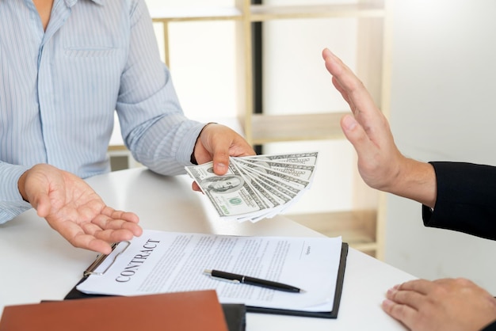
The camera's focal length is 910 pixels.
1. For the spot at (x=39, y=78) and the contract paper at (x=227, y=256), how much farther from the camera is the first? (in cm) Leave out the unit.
37.5
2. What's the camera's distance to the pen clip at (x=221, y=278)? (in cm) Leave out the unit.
104.1
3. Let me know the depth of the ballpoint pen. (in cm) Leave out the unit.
102.7
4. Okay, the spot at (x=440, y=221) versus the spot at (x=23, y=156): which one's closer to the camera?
spot at (x=440, y=221)
